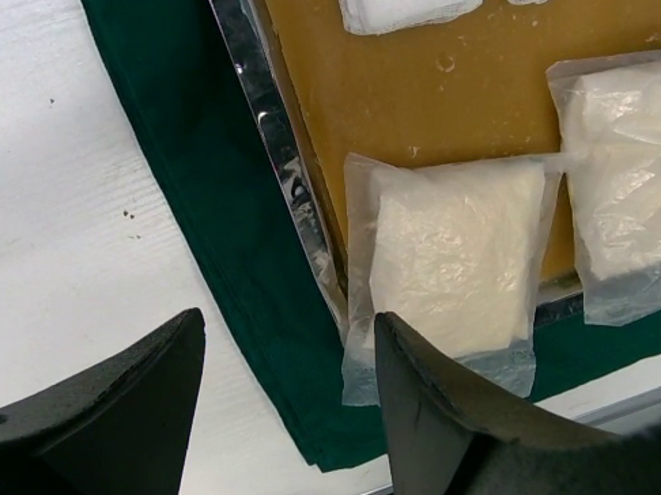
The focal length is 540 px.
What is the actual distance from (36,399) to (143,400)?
0.71 inches

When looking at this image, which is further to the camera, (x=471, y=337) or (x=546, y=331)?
(x=546, y=331)

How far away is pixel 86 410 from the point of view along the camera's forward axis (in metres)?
0.077

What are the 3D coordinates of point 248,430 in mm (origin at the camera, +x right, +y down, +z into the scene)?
(-46, 101, 292)

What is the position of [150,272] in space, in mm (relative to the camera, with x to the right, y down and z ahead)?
(-80, 11, 234)

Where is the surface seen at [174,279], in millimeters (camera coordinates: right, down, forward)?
(-70, 14, 238)

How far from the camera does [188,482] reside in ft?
0.994

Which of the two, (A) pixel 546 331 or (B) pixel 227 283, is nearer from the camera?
(B) pixel 227 283

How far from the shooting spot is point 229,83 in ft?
0.637

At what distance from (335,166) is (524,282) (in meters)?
0.100

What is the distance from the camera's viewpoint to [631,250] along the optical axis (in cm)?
24.4

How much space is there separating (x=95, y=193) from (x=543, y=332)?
23.2 centimetres

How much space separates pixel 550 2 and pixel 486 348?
15.0cm

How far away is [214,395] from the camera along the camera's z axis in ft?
0.903

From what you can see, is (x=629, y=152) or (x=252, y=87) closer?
(x=252, y=87)

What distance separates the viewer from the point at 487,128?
226 millimetres

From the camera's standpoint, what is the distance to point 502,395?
0.089 meters

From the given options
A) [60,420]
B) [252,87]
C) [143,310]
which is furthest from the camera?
[143,310]

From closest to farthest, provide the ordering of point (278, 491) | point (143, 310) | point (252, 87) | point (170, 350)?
point (170, 350)
point (252, 87)
point (143, 310)
point (278, 491)

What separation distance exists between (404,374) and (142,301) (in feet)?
0.547

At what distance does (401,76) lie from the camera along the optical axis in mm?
208

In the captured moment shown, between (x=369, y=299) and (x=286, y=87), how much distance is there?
9.7 cm

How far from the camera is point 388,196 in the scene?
0.215m
